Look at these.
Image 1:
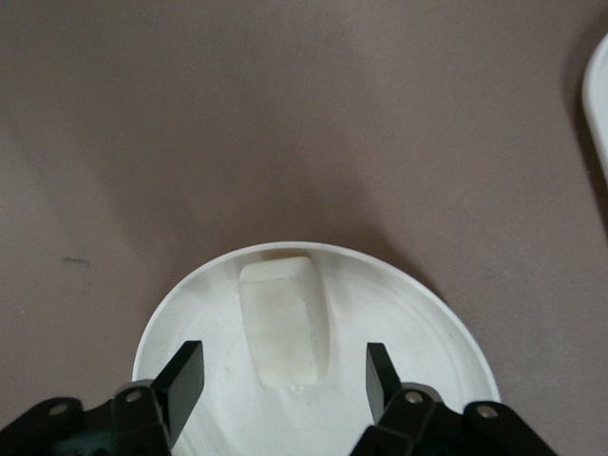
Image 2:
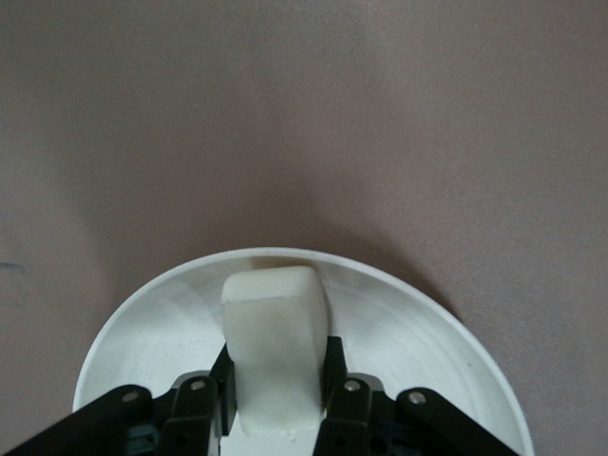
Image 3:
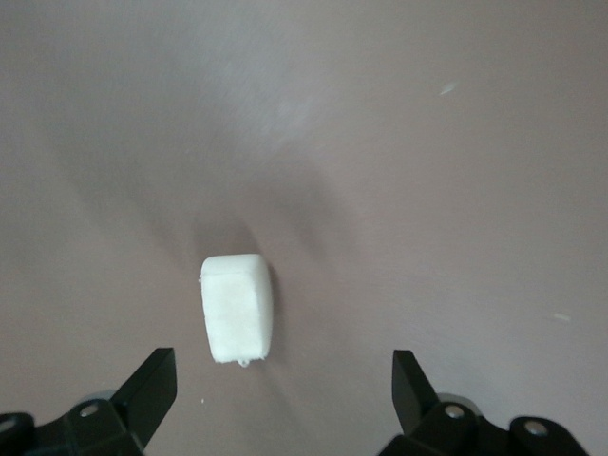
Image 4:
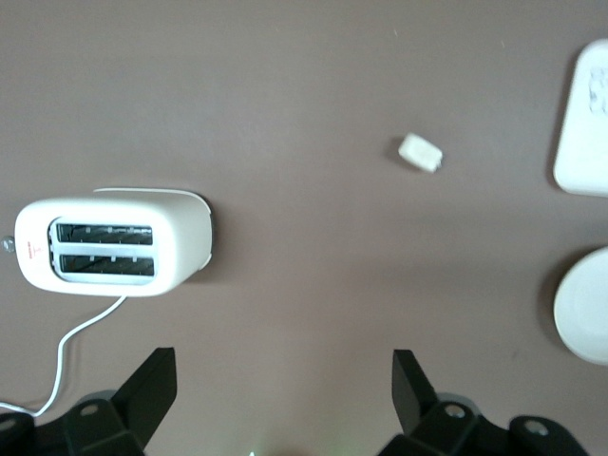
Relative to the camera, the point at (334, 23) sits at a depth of 55.8 centimetres.
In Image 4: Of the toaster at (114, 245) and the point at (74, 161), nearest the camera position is the toaster at (114, 245).
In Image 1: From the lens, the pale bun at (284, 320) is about 17.2 centimetres away.
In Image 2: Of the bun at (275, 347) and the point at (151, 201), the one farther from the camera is the point at (151, 201).
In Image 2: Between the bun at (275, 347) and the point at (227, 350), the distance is 2.7 centimetres.
